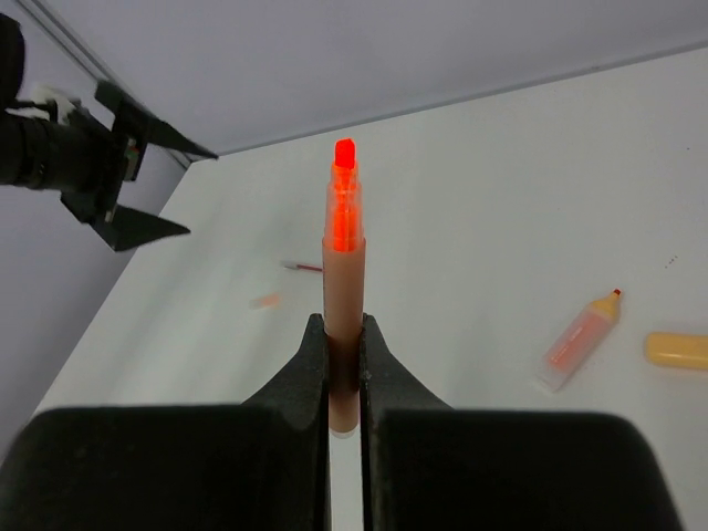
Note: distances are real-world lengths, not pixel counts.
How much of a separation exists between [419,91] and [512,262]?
13.97 inches

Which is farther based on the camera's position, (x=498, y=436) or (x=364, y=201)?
(x=364, y=201)

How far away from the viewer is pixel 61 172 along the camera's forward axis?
34.4 cm

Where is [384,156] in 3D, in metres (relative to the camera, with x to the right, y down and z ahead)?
(0.046, -0.158, 0.620)

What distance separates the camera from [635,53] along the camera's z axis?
0.52 m

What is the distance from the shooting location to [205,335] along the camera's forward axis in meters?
0.58

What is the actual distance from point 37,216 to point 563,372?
81.4 cm

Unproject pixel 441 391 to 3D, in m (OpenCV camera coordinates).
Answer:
(0.080, 0.111, 0.383)

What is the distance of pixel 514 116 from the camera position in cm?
54.4

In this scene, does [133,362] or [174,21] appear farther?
[174,21]

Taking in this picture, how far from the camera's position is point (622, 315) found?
13.76 inches

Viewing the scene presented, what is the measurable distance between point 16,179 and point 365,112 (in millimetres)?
518

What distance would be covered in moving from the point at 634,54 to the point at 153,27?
2.301 ft

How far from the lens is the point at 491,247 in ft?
1.46

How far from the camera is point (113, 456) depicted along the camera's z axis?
3.3 cm

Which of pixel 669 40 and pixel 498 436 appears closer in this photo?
pixel 498 436

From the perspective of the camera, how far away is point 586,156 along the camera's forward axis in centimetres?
45.7

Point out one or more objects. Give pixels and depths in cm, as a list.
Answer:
- orange pen (581,333): 34.7 cm
- pinkish-red pen (344,254): 10.5 cm
- yellow-orange cap (677,350): 30.7 cm
